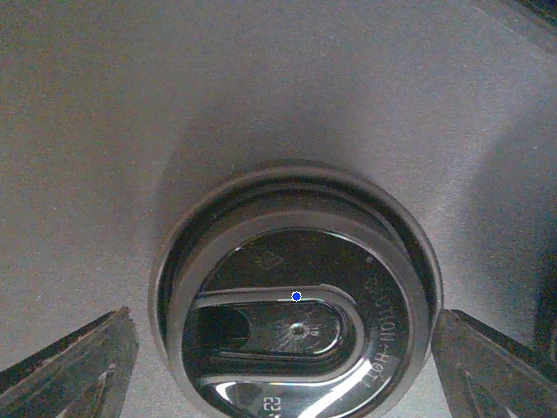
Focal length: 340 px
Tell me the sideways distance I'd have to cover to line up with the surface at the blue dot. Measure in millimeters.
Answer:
Right by 3 millimetres
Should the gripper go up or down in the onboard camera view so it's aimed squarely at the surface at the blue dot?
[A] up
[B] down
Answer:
A
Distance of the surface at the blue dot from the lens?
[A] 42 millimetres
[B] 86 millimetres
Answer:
B
